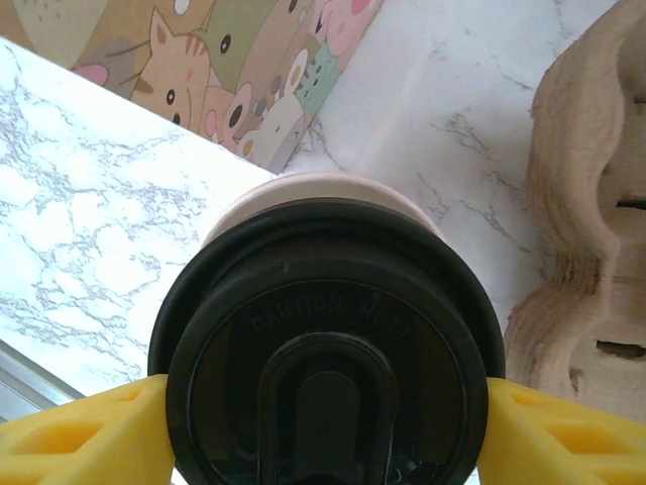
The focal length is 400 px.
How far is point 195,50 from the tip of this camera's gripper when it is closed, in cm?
9.2

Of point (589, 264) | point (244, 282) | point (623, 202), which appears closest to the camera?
point (244, 282)

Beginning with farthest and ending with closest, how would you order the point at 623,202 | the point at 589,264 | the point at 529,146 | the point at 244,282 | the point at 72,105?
the point at 72,105, the point at 529,146, the point at 623,202, the point at 589,264, the point at 244,282

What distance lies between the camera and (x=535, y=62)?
21.3 cm

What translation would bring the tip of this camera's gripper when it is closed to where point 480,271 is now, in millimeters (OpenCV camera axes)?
(88, -21, 129)

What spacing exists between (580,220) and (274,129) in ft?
0.427

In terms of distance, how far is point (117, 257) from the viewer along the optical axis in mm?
251

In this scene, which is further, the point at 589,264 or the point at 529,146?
the point at 529,146

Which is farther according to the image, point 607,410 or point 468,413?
point 607,410

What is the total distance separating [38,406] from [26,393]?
0.47 inches

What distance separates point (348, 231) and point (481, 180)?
0.158 m

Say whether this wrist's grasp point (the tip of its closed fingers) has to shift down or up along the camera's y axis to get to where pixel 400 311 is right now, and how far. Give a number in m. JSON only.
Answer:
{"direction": "up", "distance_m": 0.022}

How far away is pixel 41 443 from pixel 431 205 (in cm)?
19.8

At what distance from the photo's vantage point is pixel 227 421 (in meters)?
0.083

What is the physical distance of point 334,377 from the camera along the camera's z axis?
7.8 cm

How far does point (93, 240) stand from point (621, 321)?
0.915 ft

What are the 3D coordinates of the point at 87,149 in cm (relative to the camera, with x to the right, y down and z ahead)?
(-14.9, -6.1, 25.0)

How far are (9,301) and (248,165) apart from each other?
0.613ft

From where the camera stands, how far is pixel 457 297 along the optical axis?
0.307 ft

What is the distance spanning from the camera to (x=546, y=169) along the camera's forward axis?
155 millimetres

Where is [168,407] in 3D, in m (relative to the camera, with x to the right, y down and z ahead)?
(-0.033, 0.034, 0.084)

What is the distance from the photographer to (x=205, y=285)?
93mm

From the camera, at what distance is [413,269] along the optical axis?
0.274ft

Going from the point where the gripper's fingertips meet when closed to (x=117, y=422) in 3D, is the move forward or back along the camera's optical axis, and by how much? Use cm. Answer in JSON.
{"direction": "back", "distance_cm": 2.4}

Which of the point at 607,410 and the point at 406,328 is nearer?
the point at 406,328

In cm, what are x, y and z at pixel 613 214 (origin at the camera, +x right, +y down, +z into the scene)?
(12.4, -1.3, 16.9)

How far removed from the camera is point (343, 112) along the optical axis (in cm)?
22.8
